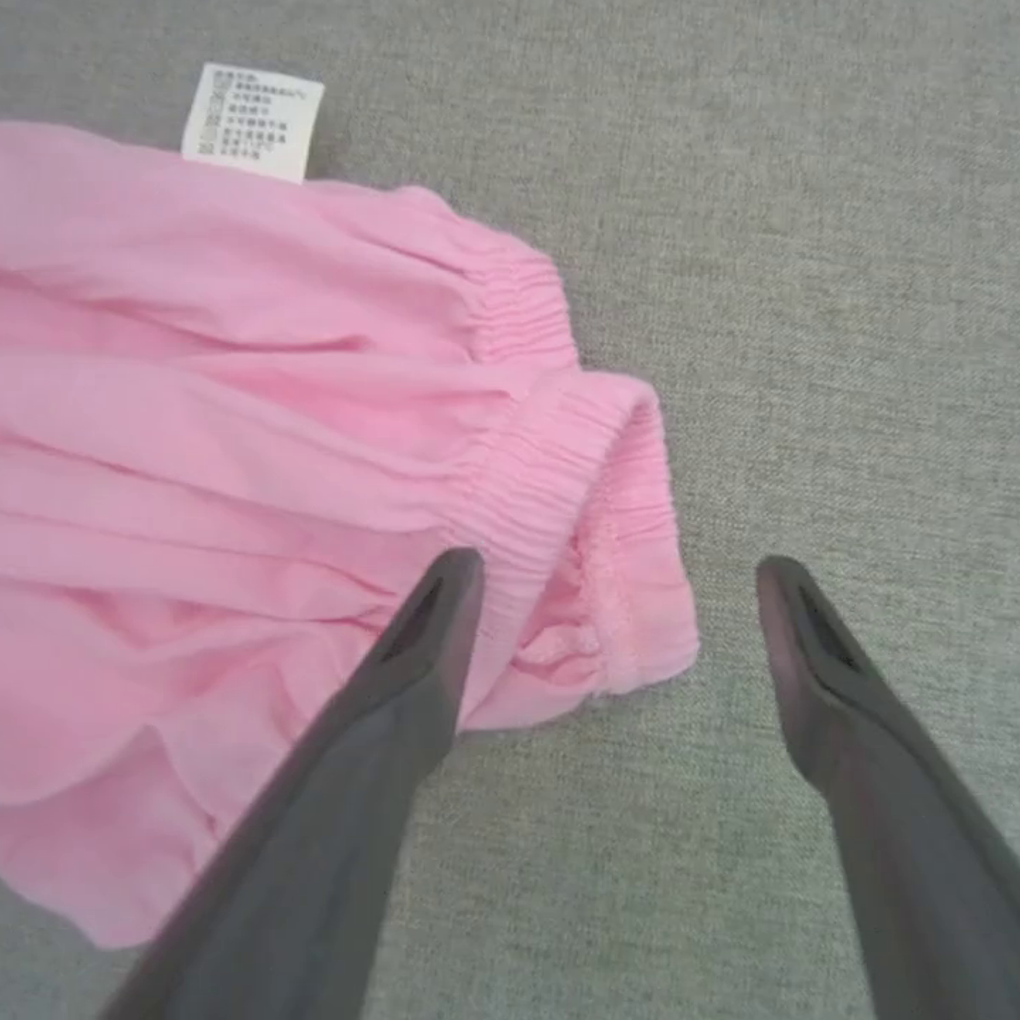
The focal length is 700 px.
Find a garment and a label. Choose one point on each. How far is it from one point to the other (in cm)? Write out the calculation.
Garment: pixel (43, 497), depth ≈ 12.9 cm
Label: pixel (252, 119), depth ≈ 14.2 cm
Offset across the image ≈ 8.5 cm
Depth offset = 14.2 − 12.9 = 1.3 cm
Total distance = √(offset across the image² + depth offset²) = √(8.5² + 1.3²) = 8.6 cm
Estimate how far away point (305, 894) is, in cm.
6.0
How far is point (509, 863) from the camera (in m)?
0.134
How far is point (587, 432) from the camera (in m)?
0.120
